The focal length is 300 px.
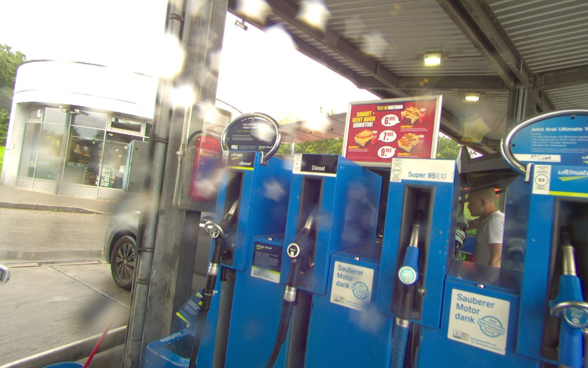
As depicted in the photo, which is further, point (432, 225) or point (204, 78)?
point (432, 225)

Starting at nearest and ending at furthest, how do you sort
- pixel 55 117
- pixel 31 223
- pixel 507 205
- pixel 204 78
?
pixel 507 205, pixel 204 78, pixel 31 223, pixel 55 117

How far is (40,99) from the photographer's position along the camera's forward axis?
12810 millimetres

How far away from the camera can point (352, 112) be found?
4.41 feet

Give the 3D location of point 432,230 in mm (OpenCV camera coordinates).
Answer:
(1003, 266, 2210)

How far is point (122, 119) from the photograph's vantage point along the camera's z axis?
13.2 m

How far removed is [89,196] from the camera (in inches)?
510

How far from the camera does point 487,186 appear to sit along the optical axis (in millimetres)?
2144

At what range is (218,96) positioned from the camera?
194 centimetres

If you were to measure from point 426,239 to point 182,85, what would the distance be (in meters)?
2.01

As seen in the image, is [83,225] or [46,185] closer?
[83,225]

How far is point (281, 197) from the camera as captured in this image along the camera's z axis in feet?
4.97

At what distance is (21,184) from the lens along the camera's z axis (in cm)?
1364

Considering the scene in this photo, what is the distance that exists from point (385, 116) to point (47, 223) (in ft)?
29.2

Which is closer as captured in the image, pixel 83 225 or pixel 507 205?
pixel 507 205

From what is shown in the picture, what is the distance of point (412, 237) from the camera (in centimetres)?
215

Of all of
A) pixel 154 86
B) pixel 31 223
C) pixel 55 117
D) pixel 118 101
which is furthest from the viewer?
pixel 55 117

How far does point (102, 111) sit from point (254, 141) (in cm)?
1449

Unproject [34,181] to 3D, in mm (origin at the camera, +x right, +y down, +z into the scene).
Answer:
(-11442, -473, 13236)

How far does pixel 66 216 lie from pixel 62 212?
783 mm

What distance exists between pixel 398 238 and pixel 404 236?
40 millimetres

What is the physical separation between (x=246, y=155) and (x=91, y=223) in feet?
28.4

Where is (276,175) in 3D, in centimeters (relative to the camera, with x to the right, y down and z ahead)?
(-9, -7, 142)
